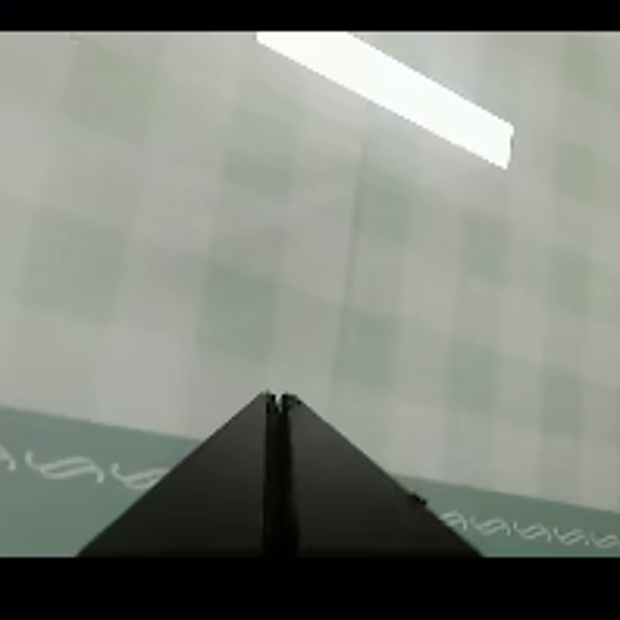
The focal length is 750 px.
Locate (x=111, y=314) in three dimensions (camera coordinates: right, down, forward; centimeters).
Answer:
(-8.4, 0.2, 31.6)

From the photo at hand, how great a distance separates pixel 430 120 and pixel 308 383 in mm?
178

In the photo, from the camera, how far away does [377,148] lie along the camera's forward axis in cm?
41.4

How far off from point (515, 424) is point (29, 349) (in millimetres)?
282

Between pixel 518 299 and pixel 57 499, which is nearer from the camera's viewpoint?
pixel 57 499

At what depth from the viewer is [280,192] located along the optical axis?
1.226ft

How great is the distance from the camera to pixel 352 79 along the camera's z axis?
1.347 ft

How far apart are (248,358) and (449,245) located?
150mm

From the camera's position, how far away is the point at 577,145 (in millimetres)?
519

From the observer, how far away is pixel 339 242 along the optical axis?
0.391 m

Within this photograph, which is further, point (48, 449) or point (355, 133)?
point (355, 133)

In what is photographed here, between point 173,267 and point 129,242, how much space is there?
0.89 inches

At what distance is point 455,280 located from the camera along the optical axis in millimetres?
435

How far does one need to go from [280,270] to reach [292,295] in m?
0.014

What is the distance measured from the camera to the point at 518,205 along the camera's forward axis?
1.558 feet

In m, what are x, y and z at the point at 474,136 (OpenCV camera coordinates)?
(0.100, -0.106, 0.460)

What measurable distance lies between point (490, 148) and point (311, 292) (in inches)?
6.67

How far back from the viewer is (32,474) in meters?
0.289

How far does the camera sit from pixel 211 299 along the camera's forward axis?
344 millimetres

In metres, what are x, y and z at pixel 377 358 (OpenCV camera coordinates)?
(0.035, 0.025, 0.394)

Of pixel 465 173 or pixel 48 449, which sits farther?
pixel 465 173
